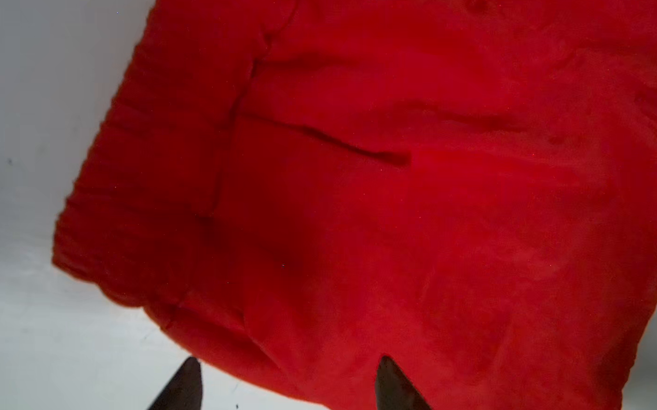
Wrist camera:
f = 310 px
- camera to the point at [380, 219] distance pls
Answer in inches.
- ~6.3 in
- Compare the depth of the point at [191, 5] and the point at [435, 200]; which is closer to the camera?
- The point at [191, 5]
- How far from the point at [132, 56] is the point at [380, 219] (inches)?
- ~5.0 in
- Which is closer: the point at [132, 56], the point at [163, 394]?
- The point at [163, 394]
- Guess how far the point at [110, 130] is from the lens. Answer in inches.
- ~3.9 in
